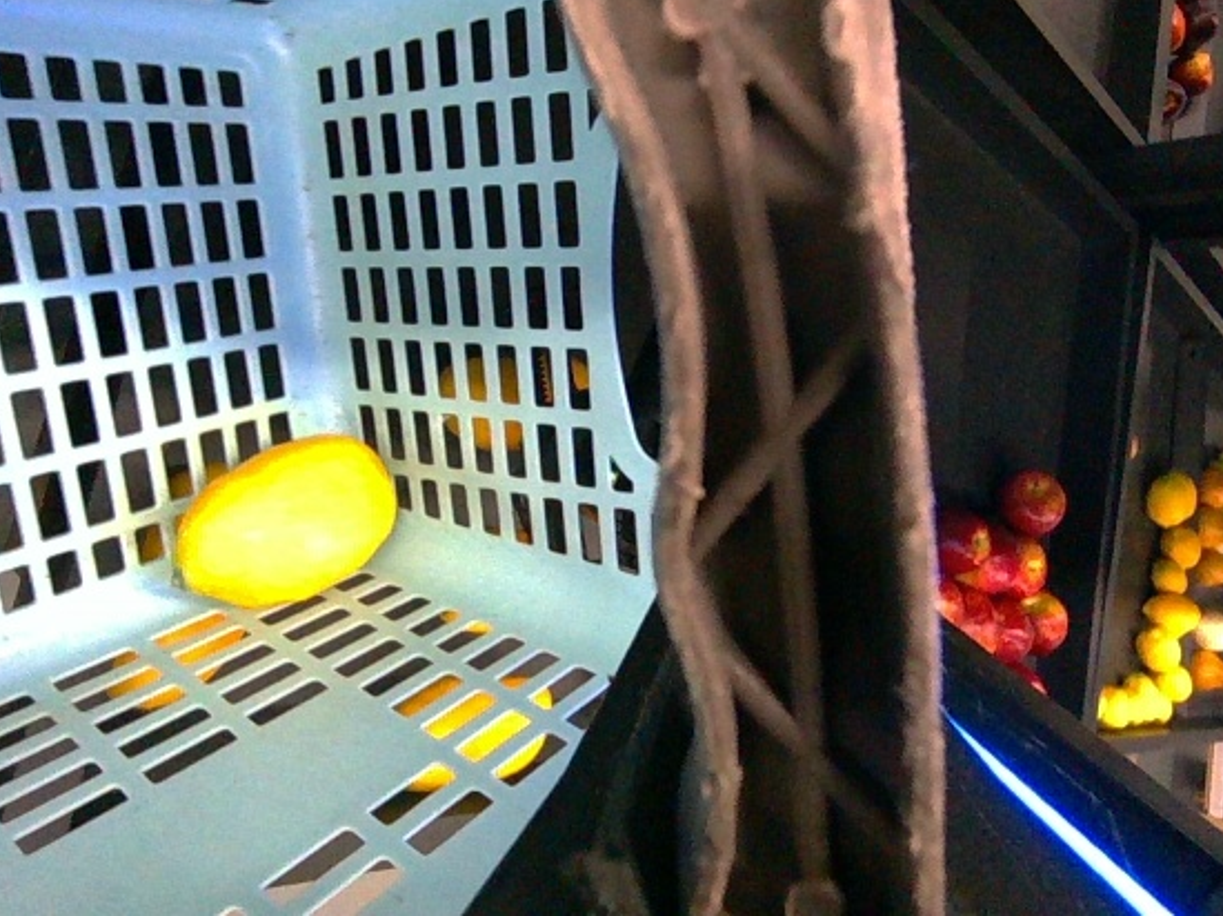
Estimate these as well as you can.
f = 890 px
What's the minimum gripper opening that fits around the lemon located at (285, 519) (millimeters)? 54 millimeters
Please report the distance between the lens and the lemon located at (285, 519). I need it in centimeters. 30.9 centimeters
